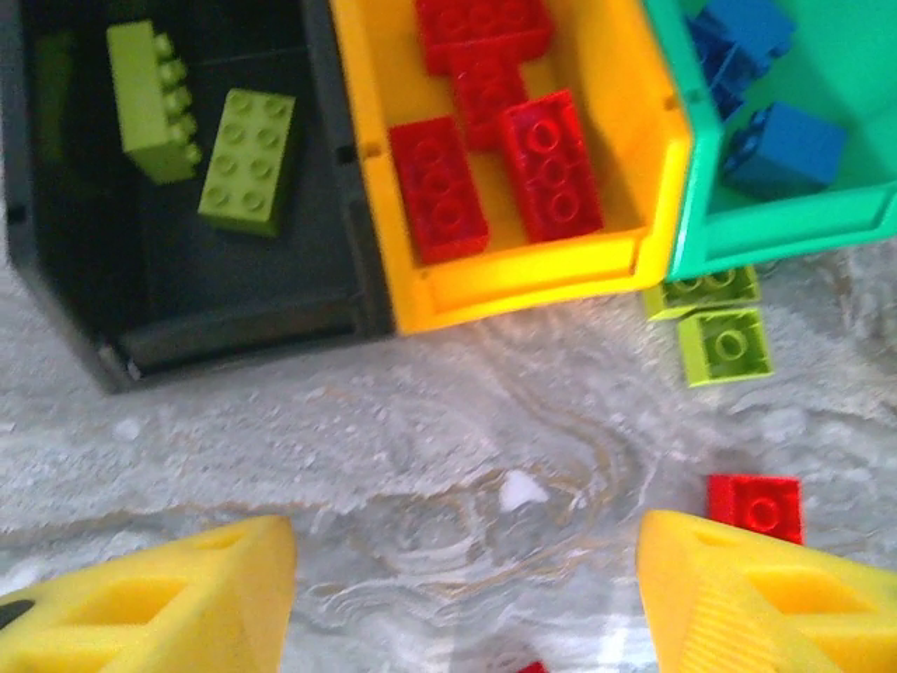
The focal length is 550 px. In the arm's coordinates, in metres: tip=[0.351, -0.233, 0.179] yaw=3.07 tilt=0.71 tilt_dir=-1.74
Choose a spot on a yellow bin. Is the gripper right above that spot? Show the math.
Yellow bin: at (617, 140)
Where the gripper would land: (433, 505)
Offset right in the image ≈ 0.077 m
Offset up in the image ≈ 0.154 m
Image right, in the arm's axes = (cos(yaw), sin(yaw)) = (cos(3.07), sin(3.07)) = (-0.997, 0.072)
Image up, in the arm's axes = (-sin(yaw), cos(yaw)) = (-0.072, -0.997)
Move = offset right · image right + offset up · image up = 0.077 · (-0.997, 0.072) + 0.154 · (-0.072, -0.997) = (-0.088, -0.148) m
Goal = tip + move = (0.351, -0.233) + (-0.088, -0.148) = (0.263, -0.381) m
Distance to move = √((-0.088)² + (-0.148)²) = 0.172 m
Lined up (within 0.02 m)? 0.172 ≥ 0.02, so no
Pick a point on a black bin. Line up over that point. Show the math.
Black bin: at (168, 300)
Where the gripper would land: (433, 505)
Offset right in the image ≈ -0.125 m
Offset up in the image ≈ 0.091 m
Image right, in the arm's axes = (cos(yaw), sin(yaw)) = (cos(3.07), sin(3.07)) = (-0.997, 0.072)
Image up, in the arm's axes = (-sin(yaw), cos(yaw)) = (-0.072, -0.997)
Move = offset right · image right + offset up · image up = -0.125 · (-0.997, 0.072) + 0.091 · (-0.072, -0.997) = (0.118, -0.100) m
Goal = tip + move = (0.351, -0.233) + (0.118, -0.100) = (0.469, -0.333) m
Distance to move = √(0.118² + (-0.100)²) = 0.155 m
Lined up already (within 0.02 m)? 0.155 ≥ 0.02, so no
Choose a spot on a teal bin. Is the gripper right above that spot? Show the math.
Teal bin: at (827, 211)
Where the gripper would land: (433, 505)
Offset right in the image ≈ 0.173 m
Offset up in the image ≈ 0.127 m
Image right, in the arm's axes = (cos(yaw), sin(yaw)) = (cos(3.07), sin(3.07)) = (-0.997, 0.072)
Image up, in the arm's axes = (-sin(yaw), cos(yaw)) = (-0.072, -0.997)
Move = offset right · image right + offset up · image up = 0.173 · (-0.997, 0.072) + 0.127 · (-0.072, -0.997) = (-0.182, -0.114) m
Goal = tip + move = (0.351, -0.233) + (-0.182, -0.114) = (0.169, -0.347) m
Distance to move = √((-0.182)² + (-0.114)²) = 0.215 m
Lined up (within 0.02 m)? 0.215 ≥ 0.02, so no
